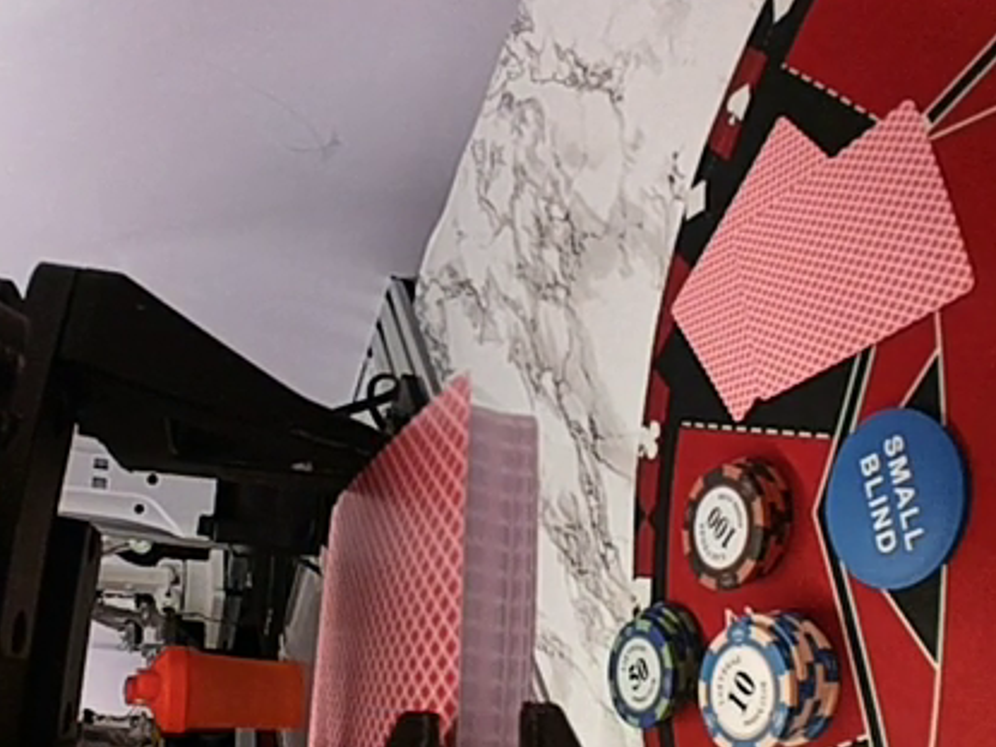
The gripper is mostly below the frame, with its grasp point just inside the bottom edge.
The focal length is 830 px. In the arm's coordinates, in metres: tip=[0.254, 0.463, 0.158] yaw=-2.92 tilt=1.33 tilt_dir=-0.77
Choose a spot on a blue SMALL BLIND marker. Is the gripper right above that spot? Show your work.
Blue SMALL BLIND marker: pixel (894, 498)
Where the gripper would land: (487, 742)
Offset right in the image ~ -0.035 m (measured parallel to the ground, though from here the point appears right of the landing spot)
Offset up in the image ~ 0.053 m
Image right, in the arm's axes = (cos(yaw), sin(yaw)) = (cos(-2.92), sin(-2.92)) = (-0.976, -0.220)
Image up, in the arm's axes = (-sin(yaw), cos(yaw)) = (0.220, -0.976)
Move = offset right * image right + offset up * image up = -0.035 * (-0.976, -0.220) + 0.053 * (0.220, -0.976) = (0.046, -0.044) m
New position = tip + move = (0.254, 0.463) + (0.046, -0.044) = (0.300, 0.419) m
Distance to move = sqrt(0.046**2 + (-0.044)**2) = 0.064 m
Lined up (within 0.02 m)? 0.064 >= 0.02, so no
